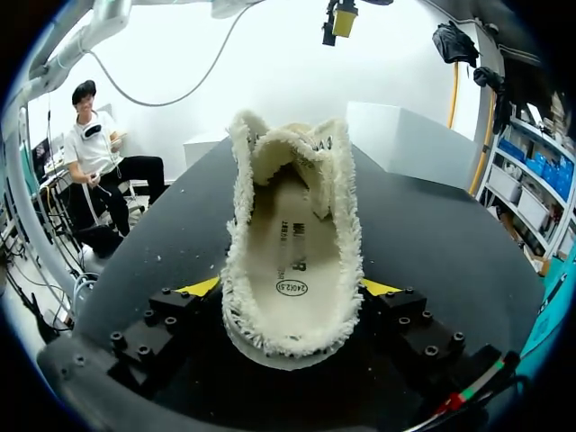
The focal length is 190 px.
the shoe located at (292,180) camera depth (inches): 7.3
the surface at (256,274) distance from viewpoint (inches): 4.2
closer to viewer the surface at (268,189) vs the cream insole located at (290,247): cream insole located at (290,247)
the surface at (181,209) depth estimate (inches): 7.7
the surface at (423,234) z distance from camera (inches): 7.4
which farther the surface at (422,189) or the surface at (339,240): surface at (422,189)
